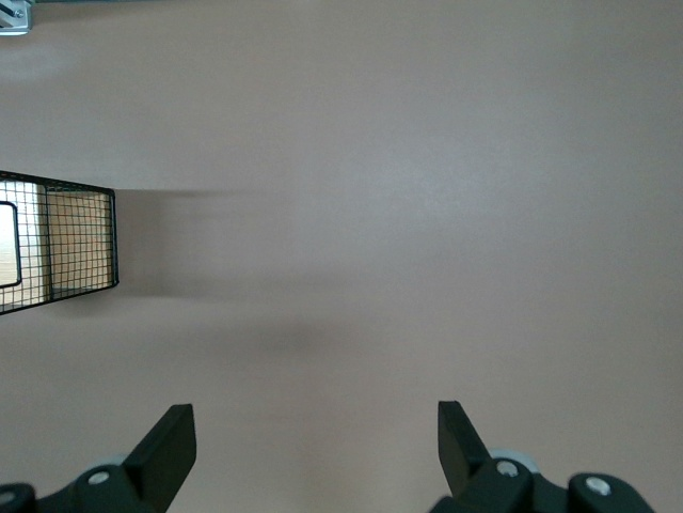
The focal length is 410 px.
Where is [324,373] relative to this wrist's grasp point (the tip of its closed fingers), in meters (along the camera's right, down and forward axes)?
(-0.020, 0.128, 0.508)

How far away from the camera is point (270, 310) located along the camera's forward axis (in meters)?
0.668

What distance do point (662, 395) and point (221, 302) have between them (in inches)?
28.28

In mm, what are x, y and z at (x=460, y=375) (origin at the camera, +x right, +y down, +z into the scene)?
(186, 188, 660)

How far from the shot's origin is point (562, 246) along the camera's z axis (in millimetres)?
637

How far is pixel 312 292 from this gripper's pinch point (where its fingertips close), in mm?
500

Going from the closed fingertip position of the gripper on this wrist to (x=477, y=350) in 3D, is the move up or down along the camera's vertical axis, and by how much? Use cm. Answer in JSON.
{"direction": "down", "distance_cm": 8.6}

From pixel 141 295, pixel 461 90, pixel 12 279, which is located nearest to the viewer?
pixel 12 279

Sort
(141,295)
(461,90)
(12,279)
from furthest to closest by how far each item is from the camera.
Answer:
(141,295) > (461,90) > (12,279)

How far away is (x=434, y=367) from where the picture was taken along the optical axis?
26.04 inches

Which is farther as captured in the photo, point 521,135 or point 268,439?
point 268,439

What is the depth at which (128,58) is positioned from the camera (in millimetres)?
647

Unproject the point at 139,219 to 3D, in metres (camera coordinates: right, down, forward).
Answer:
(-0.333, -0.063, 0.667)

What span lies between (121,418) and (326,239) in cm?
46.5

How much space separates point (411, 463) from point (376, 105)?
1.895 ft

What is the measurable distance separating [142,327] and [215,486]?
0.977 ft

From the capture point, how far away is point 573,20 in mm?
609

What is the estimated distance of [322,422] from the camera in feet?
2.228

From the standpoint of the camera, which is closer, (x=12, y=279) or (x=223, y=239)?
(x=12, y=279)

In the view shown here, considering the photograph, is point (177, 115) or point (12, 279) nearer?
point (12, 279)

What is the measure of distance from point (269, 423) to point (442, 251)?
0.400 m

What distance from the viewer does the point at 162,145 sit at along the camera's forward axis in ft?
2.151

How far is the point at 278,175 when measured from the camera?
65.0 cm

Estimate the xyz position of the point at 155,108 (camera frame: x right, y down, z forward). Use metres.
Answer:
(-0.300, -0.238, 0.651)

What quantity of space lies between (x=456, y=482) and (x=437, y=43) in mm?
643

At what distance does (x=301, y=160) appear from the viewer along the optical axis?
646mm

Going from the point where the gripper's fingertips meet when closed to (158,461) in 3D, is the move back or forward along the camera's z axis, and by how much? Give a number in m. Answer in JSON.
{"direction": "back", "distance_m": 0.045}
